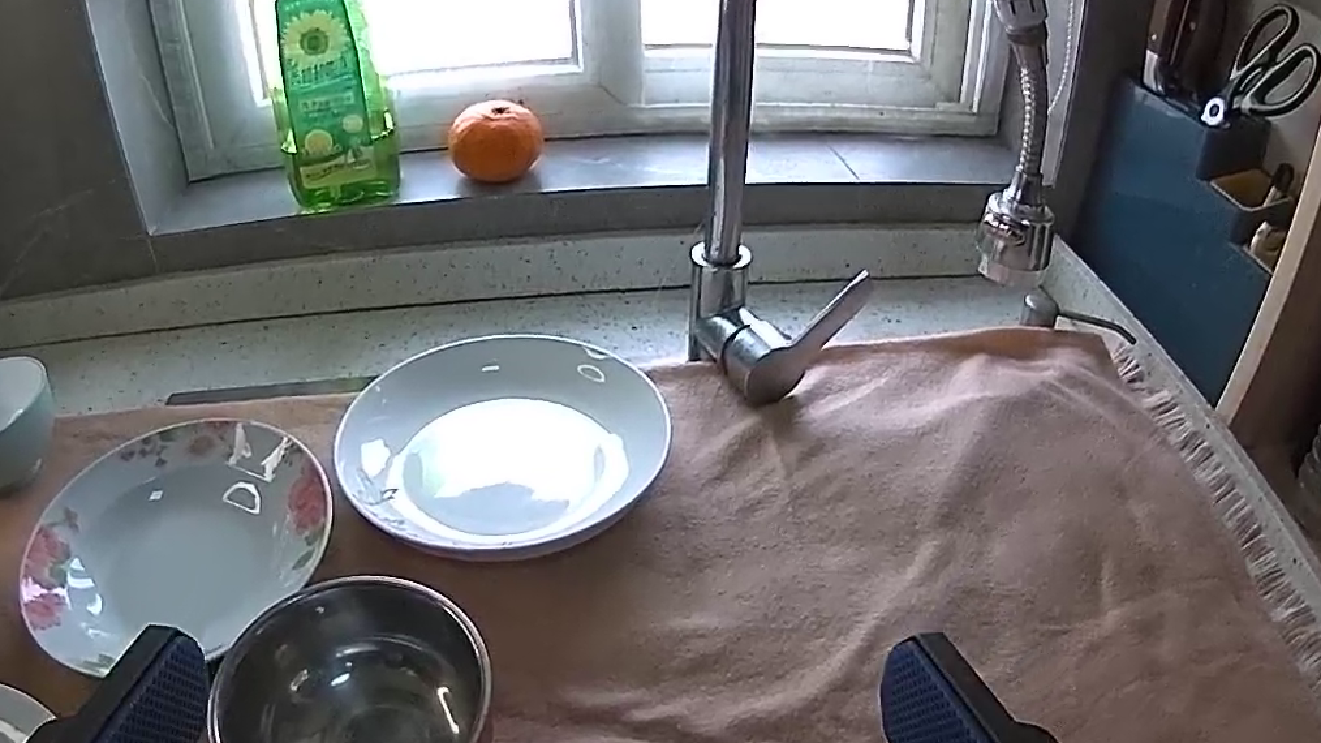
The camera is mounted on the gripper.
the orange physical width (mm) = 75
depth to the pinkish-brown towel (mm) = 334
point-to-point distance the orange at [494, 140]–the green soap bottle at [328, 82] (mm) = 134
